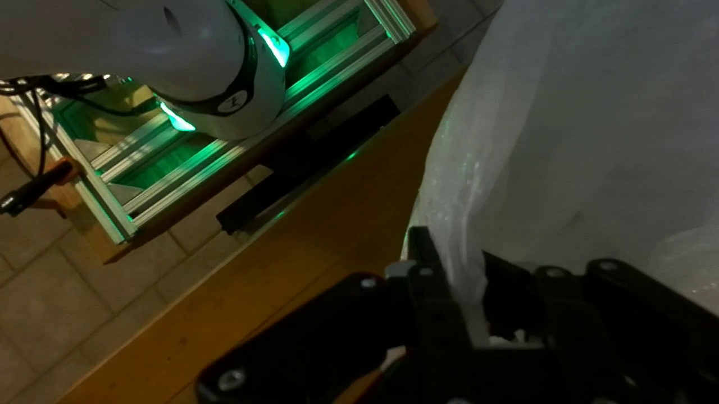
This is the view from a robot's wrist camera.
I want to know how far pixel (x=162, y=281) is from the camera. Somewhere near 135.9 centimetres.
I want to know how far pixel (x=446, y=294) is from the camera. Somewhere near 11.5 centimetres.
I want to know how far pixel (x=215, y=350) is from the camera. Somewhere near 47.4 centimetres.
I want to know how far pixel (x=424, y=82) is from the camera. Somewhere near 134.2 centimetres.
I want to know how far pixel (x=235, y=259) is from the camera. Somewhere near 47.3 centimetres.
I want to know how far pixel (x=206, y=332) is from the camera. Somewhere near 47.4 centimetres.
